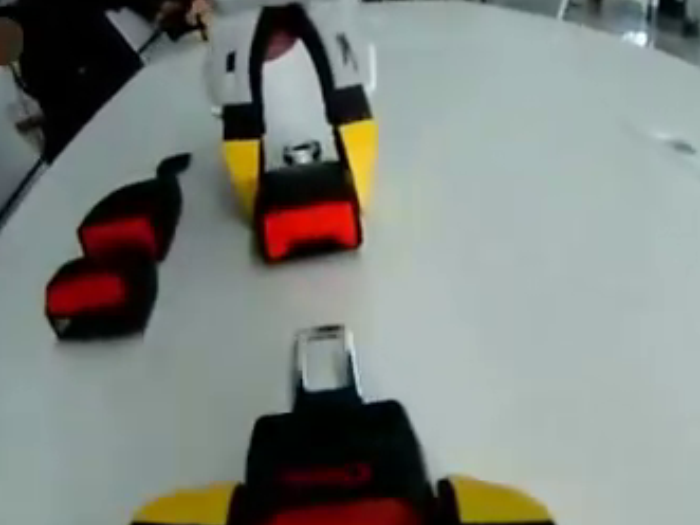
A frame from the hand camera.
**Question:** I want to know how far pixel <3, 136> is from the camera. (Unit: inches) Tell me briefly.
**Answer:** Approximately 14.1 in.

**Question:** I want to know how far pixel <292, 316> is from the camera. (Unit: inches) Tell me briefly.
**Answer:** Approximately 7.5 in.

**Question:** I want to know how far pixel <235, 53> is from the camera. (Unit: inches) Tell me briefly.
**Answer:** Approximately 9.0 in.

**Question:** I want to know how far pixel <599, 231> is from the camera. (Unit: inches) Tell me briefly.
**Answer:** Approximately 8.9 in.

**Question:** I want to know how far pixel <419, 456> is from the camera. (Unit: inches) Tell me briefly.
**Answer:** Approximately 4.4 in.

